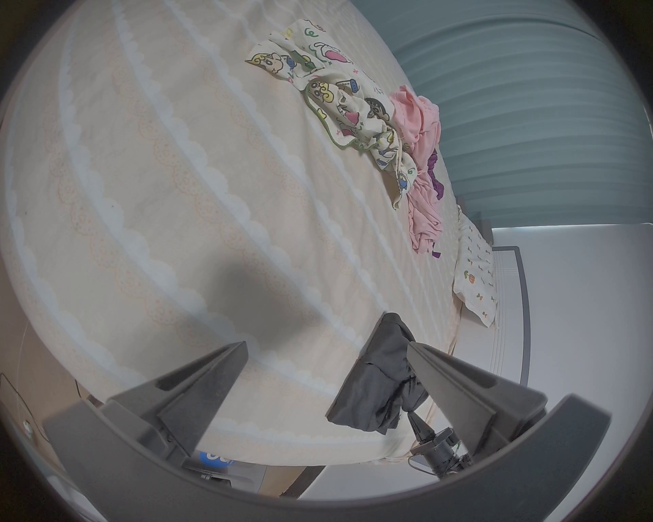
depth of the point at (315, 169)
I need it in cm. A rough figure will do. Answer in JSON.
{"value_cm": 19}

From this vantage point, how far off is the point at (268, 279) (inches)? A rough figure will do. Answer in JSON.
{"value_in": 6}

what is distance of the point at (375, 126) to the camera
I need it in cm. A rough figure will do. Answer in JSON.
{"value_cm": 21}

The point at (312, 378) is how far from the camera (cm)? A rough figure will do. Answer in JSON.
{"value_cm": 18}

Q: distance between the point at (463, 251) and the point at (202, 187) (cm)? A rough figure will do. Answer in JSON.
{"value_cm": 111}

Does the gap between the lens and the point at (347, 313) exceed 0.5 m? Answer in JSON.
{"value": false}

